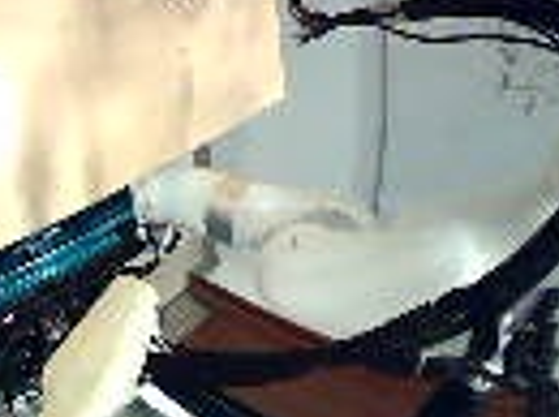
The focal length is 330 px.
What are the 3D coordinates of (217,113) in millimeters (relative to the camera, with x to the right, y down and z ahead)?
(-98, -153, 526)

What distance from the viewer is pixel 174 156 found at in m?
0.459

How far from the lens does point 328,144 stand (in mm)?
1283

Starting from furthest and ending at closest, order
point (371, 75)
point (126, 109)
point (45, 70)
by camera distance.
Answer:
point (371, 75) → point (126, 109) → point (45, 70)

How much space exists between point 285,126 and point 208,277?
0.967 m

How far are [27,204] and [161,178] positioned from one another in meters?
0.214

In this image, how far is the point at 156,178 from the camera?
0.466 meters

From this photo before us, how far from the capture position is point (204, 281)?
183.7cm

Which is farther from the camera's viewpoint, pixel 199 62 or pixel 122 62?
pixel 199 62

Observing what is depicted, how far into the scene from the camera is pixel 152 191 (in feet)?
1.528

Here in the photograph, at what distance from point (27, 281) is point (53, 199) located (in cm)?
14.1

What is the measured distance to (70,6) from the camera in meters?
0.239

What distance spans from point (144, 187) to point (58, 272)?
0.579 ft

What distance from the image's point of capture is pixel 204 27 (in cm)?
44.0

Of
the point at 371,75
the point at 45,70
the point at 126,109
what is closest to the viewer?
the point at 45,70

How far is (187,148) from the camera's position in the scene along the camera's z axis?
48.1 cm

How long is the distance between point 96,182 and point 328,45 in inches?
38.71

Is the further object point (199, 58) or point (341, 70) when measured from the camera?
point (341, 70)

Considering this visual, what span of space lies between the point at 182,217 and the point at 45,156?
0.214 m

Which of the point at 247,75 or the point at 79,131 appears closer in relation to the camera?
the point at 79,131

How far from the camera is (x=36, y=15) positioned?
8.25 inches

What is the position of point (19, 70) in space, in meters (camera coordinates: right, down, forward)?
(-0.237, -0.117, 0.217)

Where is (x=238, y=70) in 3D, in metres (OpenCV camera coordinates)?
(-0.062, -0.238, 0.551)
